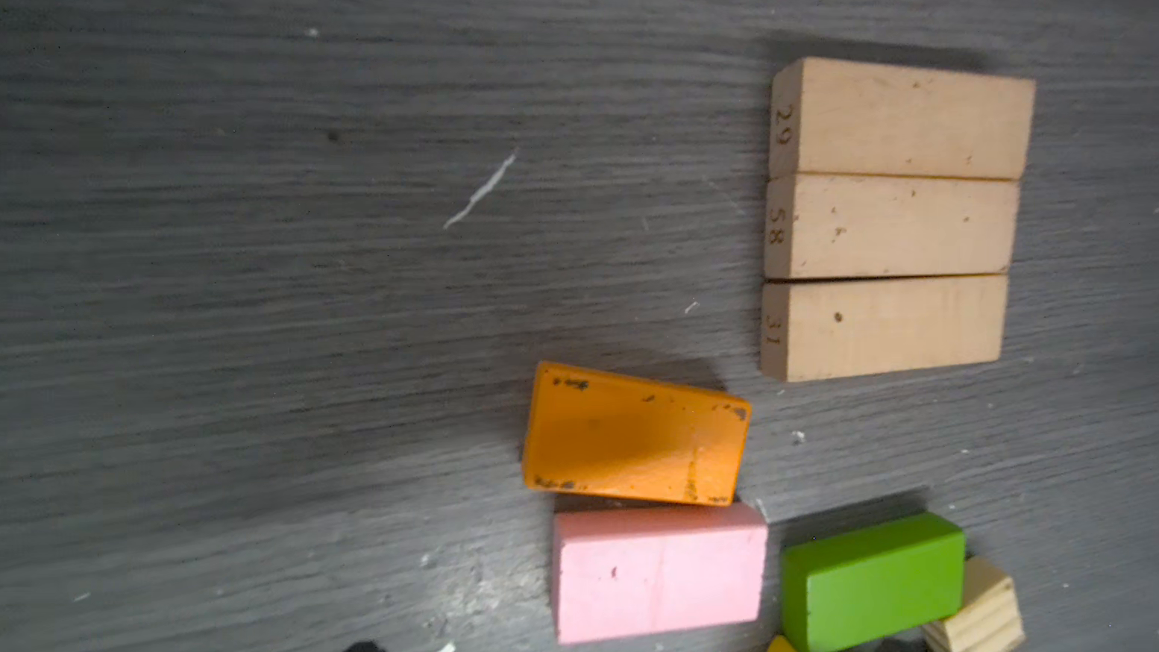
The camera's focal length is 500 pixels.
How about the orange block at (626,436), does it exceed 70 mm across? nope
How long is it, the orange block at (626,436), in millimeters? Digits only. 58
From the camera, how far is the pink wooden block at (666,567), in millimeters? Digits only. 137
